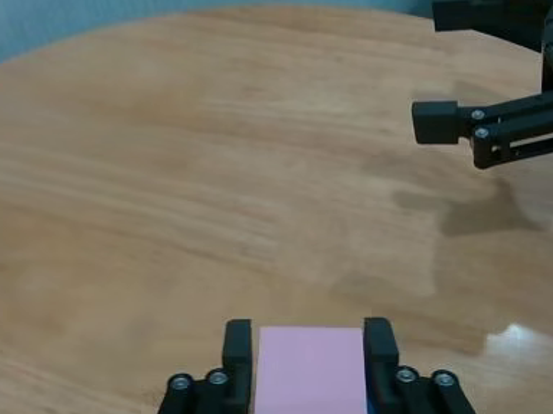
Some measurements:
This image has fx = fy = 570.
Out of the surface at (6, 401) and the pink block at (310, 381), the one further from the camera is the surface at (6, 401).
The range from the camera to the surface at (19, 204) is 12.4 in.
The surface at (295, 391) appears at a camera distance of 5.6 in.
In this image, the depth of the surface at (350, 187) is roughly 12.2 in.
As for the surface at (163, 35) and the surface at (367, 117), the farther away is the surface at (163, 35).
The surface at (447, 163) appears at a camera distance of 12.5 in.
